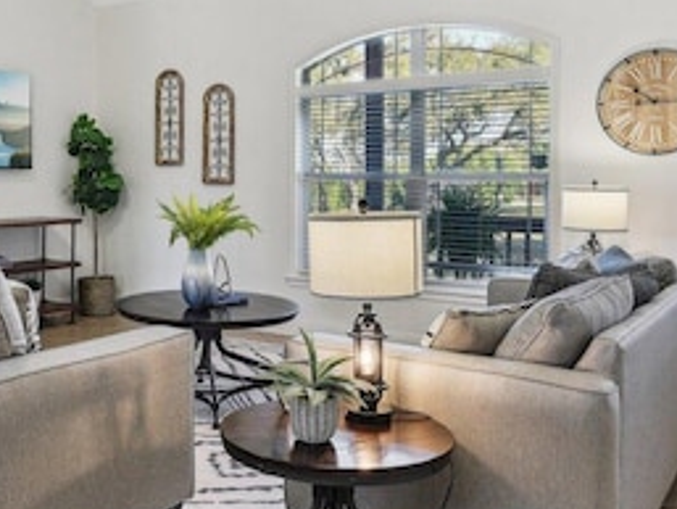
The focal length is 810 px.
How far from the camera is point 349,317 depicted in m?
5.84

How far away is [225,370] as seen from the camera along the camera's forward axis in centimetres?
480

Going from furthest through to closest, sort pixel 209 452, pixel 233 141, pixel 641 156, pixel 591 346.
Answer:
pixel 233 141 > pixel 641 156 > pixel 209 452 > pixel 591 346

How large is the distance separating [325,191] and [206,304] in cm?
210

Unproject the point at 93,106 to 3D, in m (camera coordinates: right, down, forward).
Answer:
(-2.13, -1.28, 6.68)

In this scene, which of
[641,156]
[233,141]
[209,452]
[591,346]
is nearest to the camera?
[591,346]

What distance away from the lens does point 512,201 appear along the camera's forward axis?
17.7 feet

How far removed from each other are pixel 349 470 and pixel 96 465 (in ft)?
2.61

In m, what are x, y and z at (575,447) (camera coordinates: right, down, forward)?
(0.57, 0.47, 2.23)

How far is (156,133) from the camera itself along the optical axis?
643 cm

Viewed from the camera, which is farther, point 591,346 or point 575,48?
point 575,48

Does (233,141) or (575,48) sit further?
(233,141)

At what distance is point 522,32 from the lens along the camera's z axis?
5.11 metres

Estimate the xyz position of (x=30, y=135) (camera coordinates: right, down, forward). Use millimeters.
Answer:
(-2431, -930, 6011)

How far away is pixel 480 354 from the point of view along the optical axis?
254cm

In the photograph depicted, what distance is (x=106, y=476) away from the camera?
92.6 inches

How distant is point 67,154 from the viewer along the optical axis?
641 cm

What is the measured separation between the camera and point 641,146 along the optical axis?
484cm

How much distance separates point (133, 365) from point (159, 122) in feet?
14.3

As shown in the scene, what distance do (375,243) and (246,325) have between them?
6.07 feet

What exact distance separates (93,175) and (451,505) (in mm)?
4730

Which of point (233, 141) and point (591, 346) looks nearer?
point (591, 346)

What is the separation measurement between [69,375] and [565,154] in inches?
144
